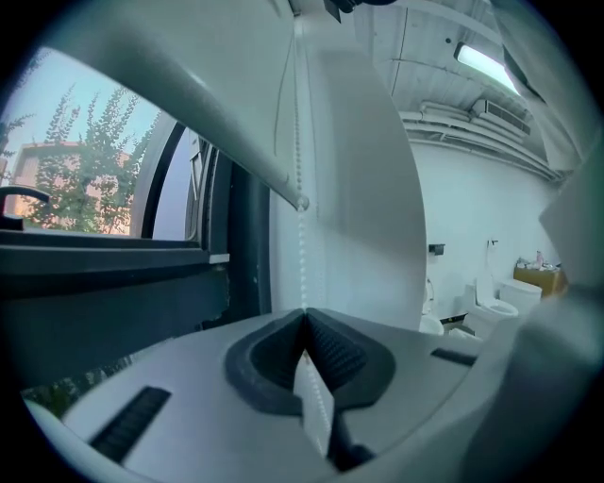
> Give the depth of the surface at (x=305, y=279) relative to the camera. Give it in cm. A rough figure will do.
around 20 cm
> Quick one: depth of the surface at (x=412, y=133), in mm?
around 1365 mm
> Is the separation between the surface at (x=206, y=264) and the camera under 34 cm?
yes
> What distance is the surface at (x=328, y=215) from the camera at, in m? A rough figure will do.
around 0.20 m
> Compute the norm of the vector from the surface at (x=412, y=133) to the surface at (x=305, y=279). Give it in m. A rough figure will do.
around 2.43 m
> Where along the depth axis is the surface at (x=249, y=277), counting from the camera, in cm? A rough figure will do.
around 18 cm
